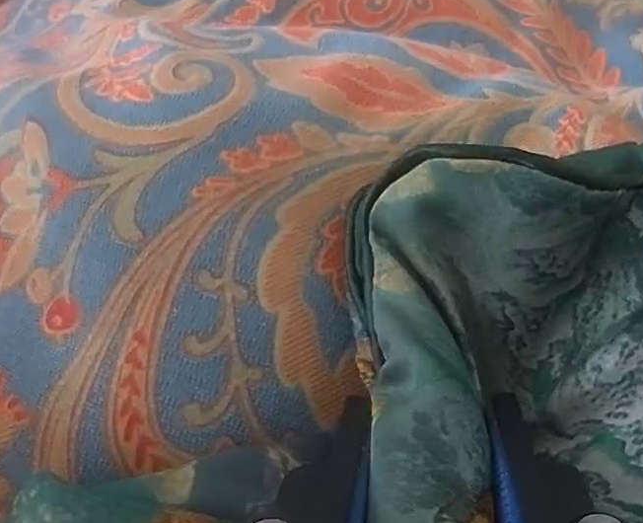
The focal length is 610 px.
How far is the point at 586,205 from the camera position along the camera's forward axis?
0.353ft

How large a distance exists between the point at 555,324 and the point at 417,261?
1.20 inches

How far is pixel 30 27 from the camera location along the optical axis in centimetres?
22.4

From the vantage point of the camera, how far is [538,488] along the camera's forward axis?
0.079m

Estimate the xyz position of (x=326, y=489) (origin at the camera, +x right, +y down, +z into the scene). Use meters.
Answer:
(0.000, 0.033, 0.084)

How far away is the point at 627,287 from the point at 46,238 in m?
0.120

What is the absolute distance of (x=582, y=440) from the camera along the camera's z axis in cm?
9.8

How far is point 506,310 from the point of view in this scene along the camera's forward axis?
0.109 meters

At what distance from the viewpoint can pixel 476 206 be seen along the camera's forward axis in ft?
0.356

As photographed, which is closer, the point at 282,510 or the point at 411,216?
the point at 282,510

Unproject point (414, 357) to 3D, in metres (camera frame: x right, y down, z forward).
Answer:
(0.015, 0.016, 0.097)

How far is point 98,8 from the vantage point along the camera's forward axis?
0.717ft

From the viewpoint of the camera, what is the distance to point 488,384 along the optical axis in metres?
0.104

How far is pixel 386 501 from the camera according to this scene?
0.081 meters

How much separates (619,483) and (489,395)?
28mm

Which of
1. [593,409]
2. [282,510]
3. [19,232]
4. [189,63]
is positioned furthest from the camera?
[189,63]

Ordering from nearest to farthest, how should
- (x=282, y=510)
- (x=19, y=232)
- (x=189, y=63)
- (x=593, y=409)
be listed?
(x=282, y=510), (x=593, y=409), (x=19, y=232), (x=189, y=63)

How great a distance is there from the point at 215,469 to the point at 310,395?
0.022 metres

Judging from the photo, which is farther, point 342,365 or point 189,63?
point 189,63

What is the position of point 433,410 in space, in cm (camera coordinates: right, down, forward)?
(1.7, 2.3, 9.1)

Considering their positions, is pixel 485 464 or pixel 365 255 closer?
pixel 485 464

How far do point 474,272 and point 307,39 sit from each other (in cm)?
9.2
